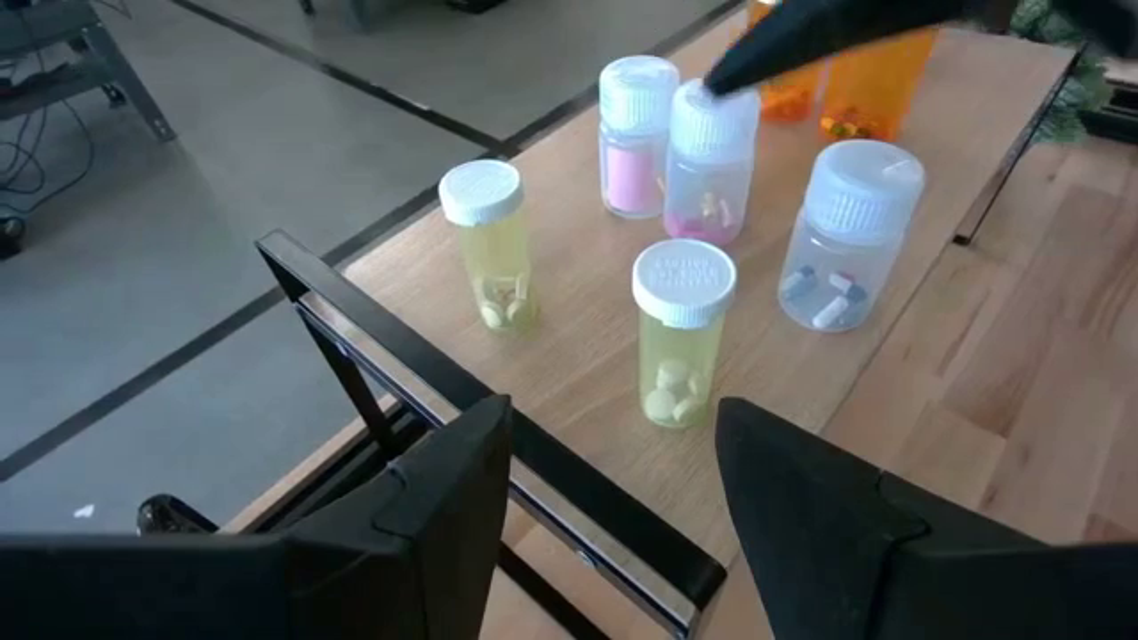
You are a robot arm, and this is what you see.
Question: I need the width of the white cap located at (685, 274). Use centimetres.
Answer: 2.6 cm

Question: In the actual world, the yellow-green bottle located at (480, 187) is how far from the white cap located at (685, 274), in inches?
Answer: 3.0 in

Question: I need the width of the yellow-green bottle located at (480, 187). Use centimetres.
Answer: 2.2 cm

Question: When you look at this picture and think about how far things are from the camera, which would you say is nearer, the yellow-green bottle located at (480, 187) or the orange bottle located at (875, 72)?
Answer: the yellow-green bottle

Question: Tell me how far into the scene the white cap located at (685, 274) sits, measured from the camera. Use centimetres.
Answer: 15.0 cm

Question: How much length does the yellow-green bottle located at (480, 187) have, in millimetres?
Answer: 63 mm

